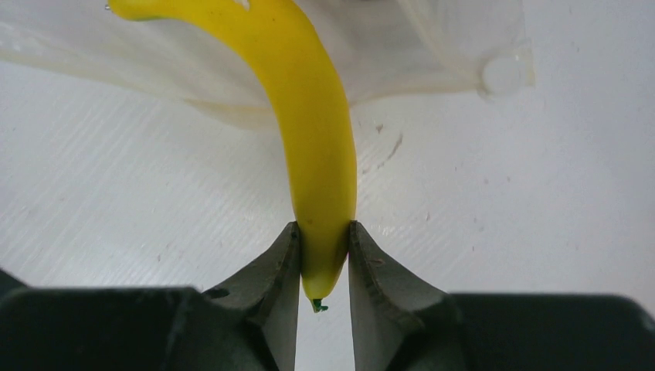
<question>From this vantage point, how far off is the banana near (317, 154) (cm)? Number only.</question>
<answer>12.6</answer>
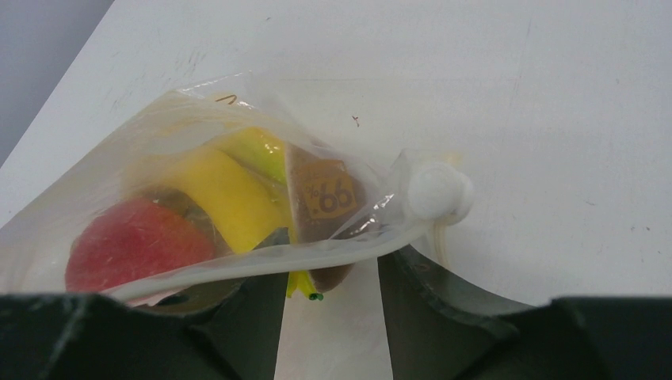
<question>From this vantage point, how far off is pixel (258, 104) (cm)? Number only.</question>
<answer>30.5</answer>
